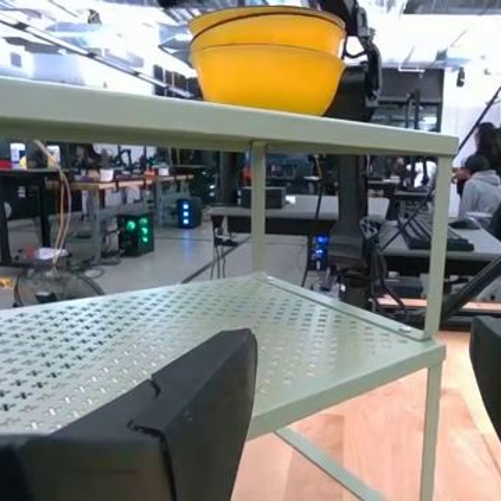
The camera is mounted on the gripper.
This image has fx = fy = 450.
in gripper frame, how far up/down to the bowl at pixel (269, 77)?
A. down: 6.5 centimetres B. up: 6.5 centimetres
B
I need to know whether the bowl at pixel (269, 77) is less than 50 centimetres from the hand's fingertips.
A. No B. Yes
B
